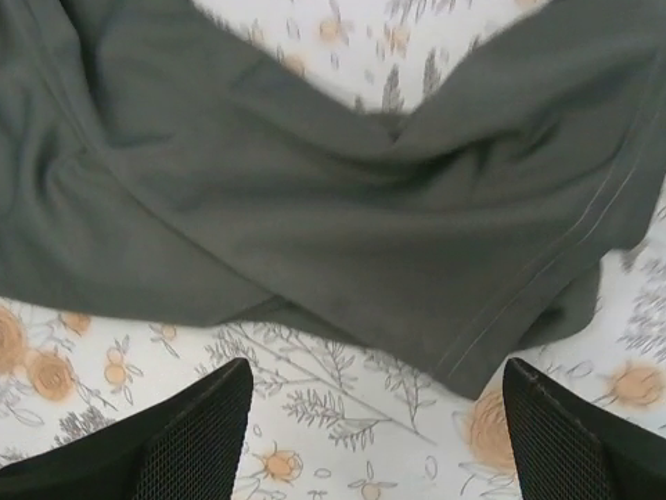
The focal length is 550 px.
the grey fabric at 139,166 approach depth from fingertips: 12.5 cm
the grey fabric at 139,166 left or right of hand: left
